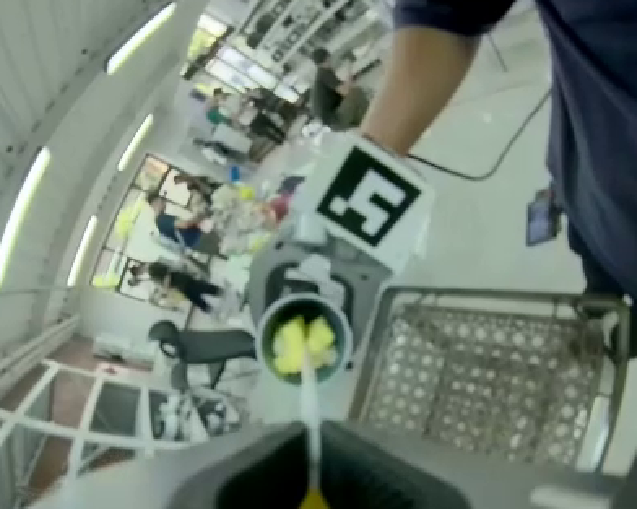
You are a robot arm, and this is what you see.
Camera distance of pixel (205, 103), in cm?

576.0

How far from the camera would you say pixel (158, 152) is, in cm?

505.9

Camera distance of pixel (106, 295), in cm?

419.4

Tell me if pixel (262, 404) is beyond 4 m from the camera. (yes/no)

No.

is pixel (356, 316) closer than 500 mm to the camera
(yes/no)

Yes.

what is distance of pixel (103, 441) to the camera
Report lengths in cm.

82.6

